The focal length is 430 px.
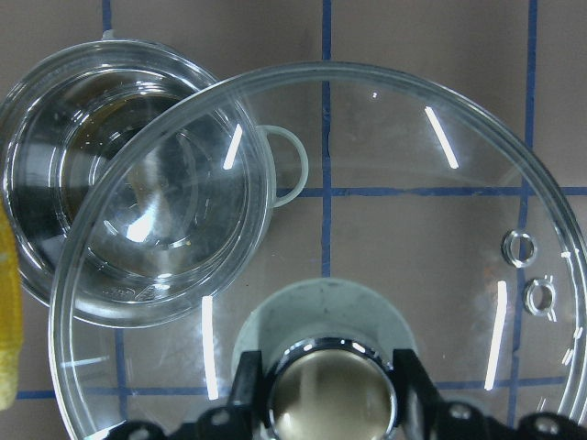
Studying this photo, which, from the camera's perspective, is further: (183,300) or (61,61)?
(183,300)

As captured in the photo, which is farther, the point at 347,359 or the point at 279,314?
the point at 279,314

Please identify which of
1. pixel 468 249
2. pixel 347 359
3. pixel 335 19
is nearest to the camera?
pixel 347 359

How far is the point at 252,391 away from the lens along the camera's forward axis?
0.127m

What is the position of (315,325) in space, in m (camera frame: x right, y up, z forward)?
(0.007, -0.037, 0.151)

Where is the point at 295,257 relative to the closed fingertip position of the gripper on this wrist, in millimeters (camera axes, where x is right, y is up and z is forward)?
(-11, 14, 338)

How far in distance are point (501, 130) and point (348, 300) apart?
0.099m

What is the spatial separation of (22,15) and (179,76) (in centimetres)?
25.1

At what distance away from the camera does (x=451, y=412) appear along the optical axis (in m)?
0.110

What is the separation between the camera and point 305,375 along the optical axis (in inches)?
5.27

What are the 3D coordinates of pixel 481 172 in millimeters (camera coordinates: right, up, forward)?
(216, 55, 497)

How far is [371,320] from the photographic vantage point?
15.7 centimetres

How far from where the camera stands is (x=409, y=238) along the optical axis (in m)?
0.501

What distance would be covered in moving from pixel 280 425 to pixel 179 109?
0.131 meters

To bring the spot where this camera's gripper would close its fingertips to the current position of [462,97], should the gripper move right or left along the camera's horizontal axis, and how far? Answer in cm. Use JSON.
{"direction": "right", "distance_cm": 5.9}

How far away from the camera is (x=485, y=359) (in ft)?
1.705

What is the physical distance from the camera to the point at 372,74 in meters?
0.178

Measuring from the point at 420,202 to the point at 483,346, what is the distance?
0.637 ft

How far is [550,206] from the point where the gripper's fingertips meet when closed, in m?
0.120

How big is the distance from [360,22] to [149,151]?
369 mm

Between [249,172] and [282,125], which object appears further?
[282,125]

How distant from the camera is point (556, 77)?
490 millimetres

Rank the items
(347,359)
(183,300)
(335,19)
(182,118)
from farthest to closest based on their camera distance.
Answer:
1. (335,19)
2. (183,300)
3. (182,118)
4. (347,359)

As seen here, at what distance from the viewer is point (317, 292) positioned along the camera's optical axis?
0.517ft

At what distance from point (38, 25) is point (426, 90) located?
1.532 feet

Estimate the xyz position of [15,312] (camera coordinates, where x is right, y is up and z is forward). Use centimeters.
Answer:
(-13.1, -4.3, 19.8)

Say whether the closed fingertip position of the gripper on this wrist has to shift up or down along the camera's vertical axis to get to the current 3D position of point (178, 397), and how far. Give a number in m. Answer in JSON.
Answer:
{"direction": "down", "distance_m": 0.124}
